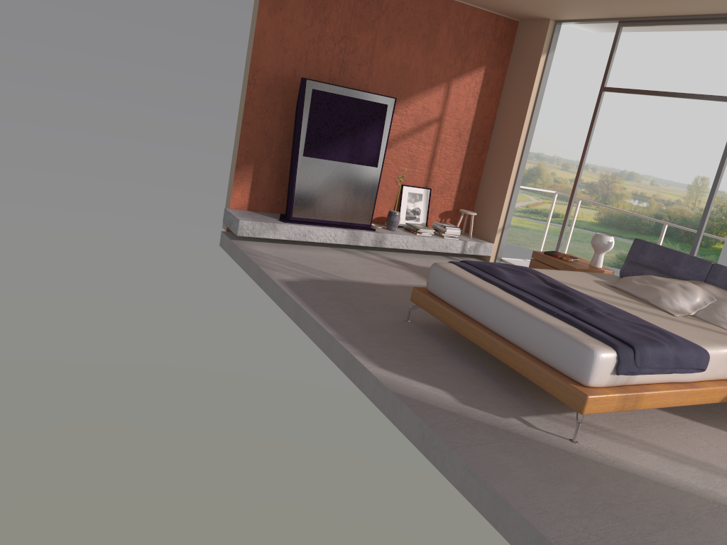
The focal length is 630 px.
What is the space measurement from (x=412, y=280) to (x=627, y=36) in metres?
20.3

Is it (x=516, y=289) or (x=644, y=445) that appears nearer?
(x=644, y=445)

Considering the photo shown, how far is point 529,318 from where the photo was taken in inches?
165

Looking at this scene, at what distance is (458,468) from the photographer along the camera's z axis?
3333 millimetres

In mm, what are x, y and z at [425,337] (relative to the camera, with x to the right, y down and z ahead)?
(500, 523, 5066)

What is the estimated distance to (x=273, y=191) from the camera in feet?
24.4

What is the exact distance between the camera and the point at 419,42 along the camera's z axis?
769cm

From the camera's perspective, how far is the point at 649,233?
2400 centimetres

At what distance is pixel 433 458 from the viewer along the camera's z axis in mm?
3527

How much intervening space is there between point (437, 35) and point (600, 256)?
11.2 ft

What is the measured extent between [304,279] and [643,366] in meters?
3.17

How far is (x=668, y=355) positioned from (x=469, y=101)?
17.0ft

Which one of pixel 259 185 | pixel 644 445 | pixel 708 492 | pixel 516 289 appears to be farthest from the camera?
pixel 259 185

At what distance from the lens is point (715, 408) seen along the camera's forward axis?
4783 millimetres

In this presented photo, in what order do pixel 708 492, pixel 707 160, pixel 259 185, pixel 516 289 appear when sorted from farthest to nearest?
pixel 707 160
pixel 259 185
pixel 516 289
pixel 708 492

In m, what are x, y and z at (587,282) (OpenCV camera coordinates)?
(1.99, 0.09, 5.60)

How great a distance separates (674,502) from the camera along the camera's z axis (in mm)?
3292

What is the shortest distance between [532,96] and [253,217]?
387 cm

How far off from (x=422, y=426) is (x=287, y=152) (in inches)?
179

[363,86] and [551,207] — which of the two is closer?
[363,86]

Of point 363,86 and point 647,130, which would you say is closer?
point 363,86

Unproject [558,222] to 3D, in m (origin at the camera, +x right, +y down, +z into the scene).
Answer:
(7.61, -1.95, 24.59)

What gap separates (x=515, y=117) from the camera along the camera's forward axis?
27.0 feet
